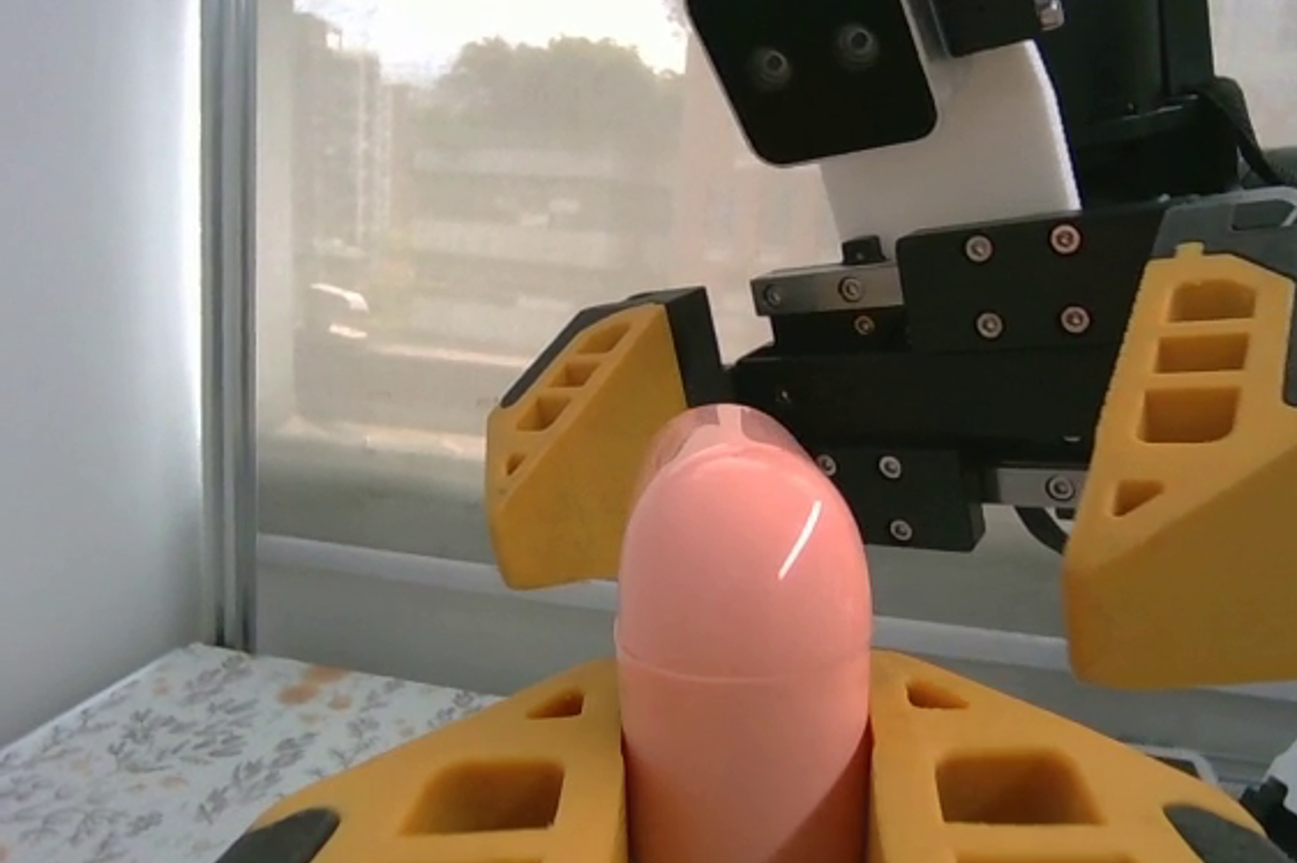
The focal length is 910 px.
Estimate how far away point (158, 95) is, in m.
0.71
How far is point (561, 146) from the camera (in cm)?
76.6
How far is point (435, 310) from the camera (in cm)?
80.0
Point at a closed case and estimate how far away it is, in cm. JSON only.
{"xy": [744, 658], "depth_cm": 6.7}
